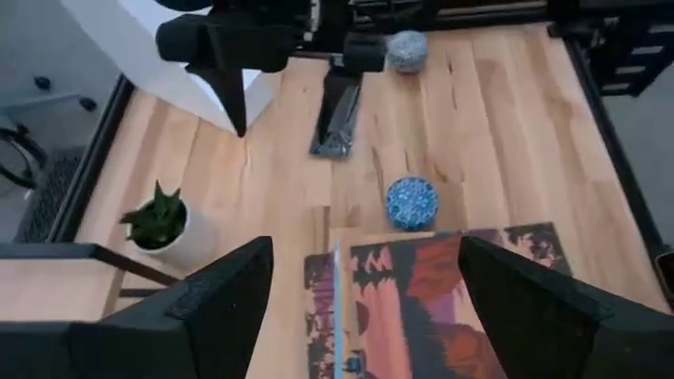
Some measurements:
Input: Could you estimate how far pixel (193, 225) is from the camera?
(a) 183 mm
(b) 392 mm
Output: b
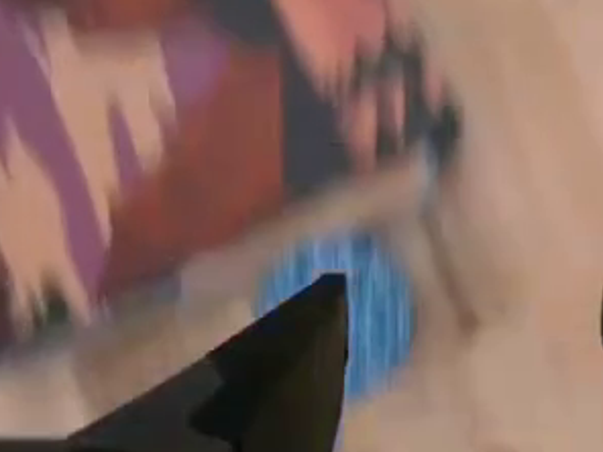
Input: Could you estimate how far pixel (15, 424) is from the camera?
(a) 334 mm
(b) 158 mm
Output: a
